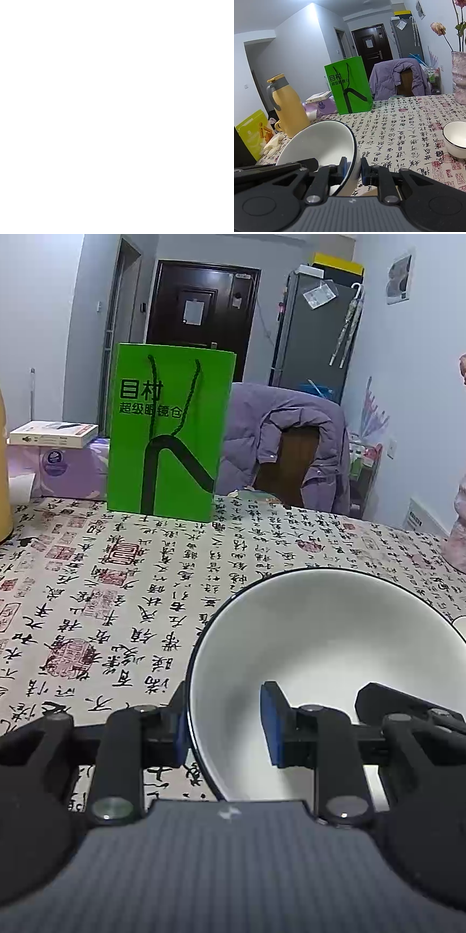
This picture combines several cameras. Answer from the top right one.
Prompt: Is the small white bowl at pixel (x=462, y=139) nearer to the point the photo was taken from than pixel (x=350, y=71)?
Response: Yes.

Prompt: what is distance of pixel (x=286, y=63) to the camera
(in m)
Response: 3.05

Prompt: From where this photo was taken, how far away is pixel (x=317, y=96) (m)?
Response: 0.74

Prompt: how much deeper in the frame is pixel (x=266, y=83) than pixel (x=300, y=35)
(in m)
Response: 0.91

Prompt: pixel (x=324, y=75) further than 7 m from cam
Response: No.

